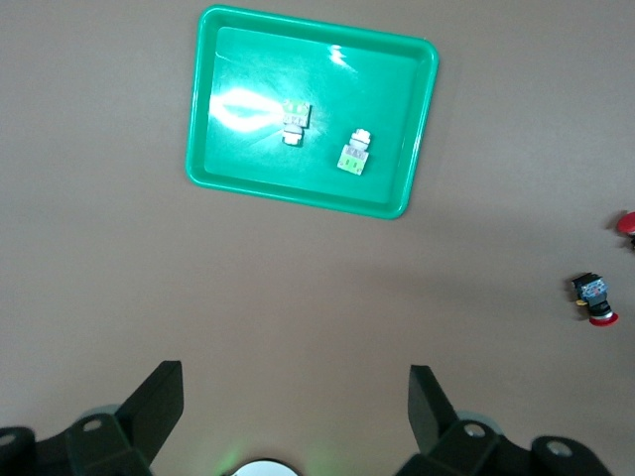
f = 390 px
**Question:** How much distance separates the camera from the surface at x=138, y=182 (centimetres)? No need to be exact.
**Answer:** 61 cm

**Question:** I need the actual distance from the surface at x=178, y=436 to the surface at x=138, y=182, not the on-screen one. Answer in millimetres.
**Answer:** 469 mm

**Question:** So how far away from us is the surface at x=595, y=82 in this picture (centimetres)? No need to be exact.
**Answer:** 54 cm

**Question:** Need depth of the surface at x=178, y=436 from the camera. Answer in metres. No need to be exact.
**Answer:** 0.71 m

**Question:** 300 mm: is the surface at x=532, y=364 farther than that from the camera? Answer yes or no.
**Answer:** yes

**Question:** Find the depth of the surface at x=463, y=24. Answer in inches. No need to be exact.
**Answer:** 21 in

